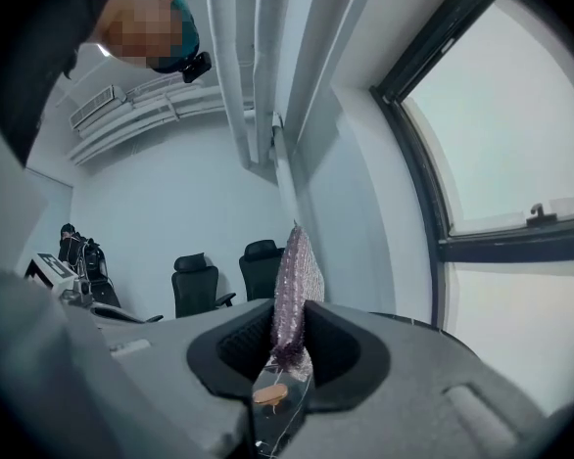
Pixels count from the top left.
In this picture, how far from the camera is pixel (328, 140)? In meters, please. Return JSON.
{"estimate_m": 0.744}
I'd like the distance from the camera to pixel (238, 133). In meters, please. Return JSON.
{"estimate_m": 1.038}
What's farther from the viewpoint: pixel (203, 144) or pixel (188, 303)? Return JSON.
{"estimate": "pixel (203, 144)"}
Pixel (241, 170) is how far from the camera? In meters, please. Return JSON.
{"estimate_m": 1.567}
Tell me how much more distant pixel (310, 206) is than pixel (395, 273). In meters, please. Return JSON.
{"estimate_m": 0.833}
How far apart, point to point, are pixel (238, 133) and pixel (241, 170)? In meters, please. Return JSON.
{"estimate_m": 0.554}
